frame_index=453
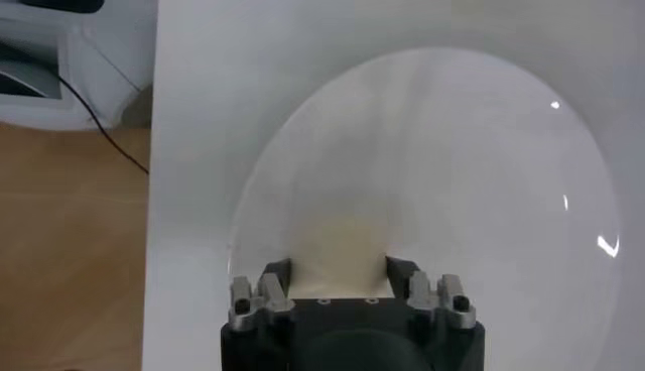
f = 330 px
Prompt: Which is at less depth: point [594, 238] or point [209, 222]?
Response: point [209, 222]

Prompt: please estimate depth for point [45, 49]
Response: 670 mm

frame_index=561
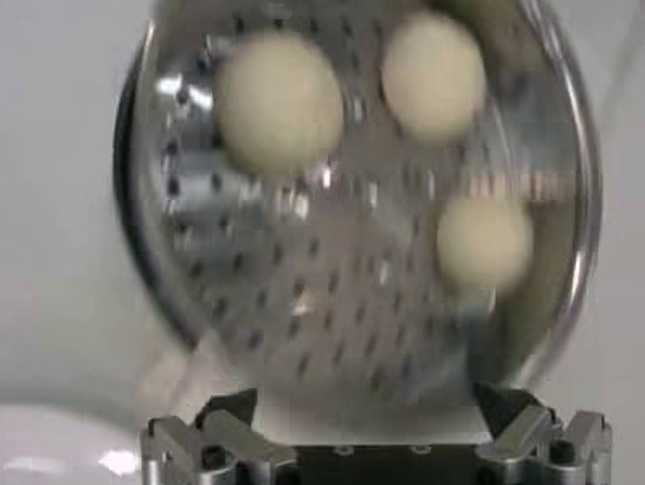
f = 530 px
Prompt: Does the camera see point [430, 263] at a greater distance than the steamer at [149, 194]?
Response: yes

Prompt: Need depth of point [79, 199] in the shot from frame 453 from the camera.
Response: 907 mm

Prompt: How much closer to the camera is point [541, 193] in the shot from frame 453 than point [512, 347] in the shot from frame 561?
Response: 82 mm

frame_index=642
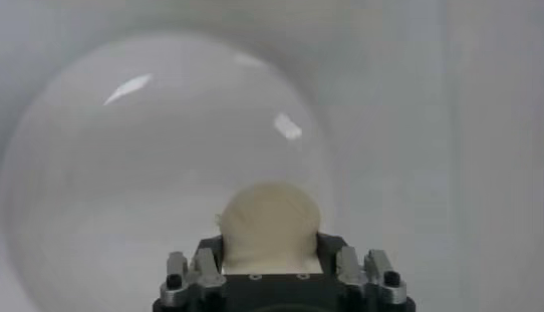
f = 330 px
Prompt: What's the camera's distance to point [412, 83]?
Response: 413 mm

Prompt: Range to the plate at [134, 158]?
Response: 292 mm

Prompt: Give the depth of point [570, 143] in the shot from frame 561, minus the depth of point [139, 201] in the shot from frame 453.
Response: -561 mm

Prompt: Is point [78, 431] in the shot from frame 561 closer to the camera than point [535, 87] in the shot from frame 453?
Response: no

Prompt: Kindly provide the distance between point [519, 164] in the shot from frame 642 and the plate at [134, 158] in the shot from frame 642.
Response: 442 mm

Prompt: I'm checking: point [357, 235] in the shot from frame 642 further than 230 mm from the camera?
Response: yes

